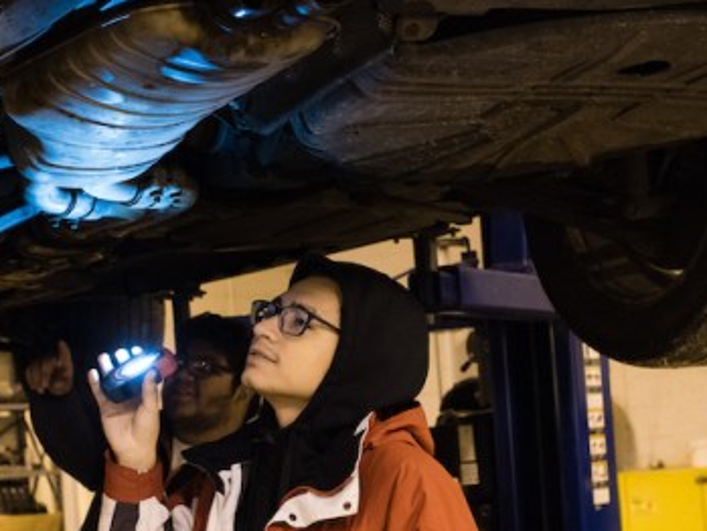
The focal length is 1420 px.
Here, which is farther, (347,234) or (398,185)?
(347,234)

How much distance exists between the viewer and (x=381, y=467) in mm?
2000

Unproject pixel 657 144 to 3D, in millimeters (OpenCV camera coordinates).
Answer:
(454, -179, 2186)

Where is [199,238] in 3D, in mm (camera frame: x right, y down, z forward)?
(-301, -52, 2760)

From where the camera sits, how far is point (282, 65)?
5.10 ft

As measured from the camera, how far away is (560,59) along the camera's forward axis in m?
1.73

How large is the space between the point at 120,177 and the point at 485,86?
0.55 m

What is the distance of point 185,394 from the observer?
9.34ft

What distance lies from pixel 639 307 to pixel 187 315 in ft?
4.33

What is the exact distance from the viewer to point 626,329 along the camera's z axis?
270 centimetres

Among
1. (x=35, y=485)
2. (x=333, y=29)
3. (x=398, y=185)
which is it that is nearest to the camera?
(x=333, y=29)

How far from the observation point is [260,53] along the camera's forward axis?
1512 mm

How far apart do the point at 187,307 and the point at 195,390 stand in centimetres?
78

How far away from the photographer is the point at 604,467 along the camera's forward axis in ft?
12.9

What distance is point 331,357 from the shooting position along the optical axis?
2027 mm

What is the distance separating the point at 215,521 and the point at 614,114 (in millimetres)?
830

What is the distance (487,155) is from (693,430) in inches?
283

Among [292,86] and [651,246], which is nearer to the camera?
[292,86]

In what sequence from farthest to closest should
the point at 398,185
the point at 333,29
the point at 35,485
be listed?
1. the point at 35,485
2. the point at 398,185
3. the point at 333,29

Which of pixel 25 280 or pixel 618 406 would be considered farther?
pixel 618 406

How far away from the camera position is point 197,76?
1566 millimetres

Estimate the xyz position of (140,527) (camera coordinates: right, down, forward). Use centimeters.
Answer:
(-35, 43, 228)

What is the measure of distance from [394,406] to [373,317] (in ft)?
0.53
